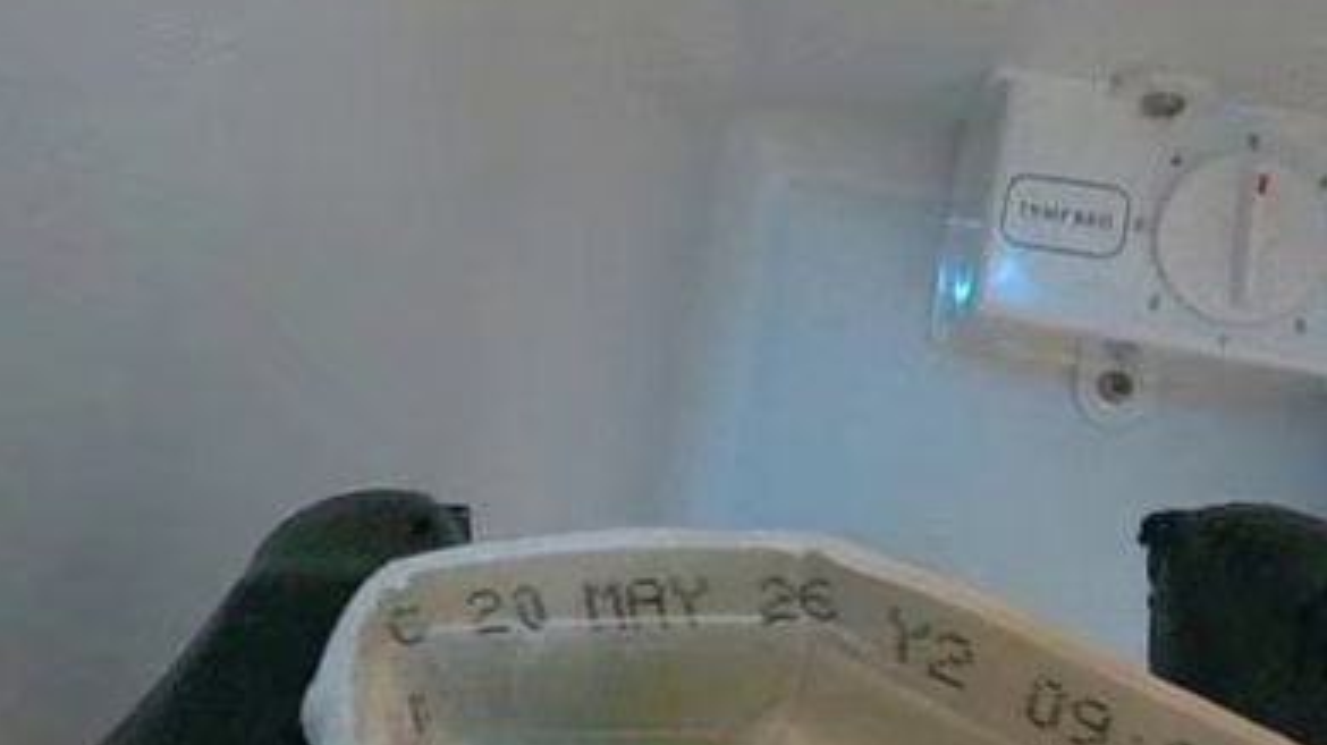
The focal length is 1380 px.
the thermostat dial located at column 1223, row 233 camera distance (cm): 26.0
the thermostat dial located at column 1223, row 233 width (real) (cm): 3.2
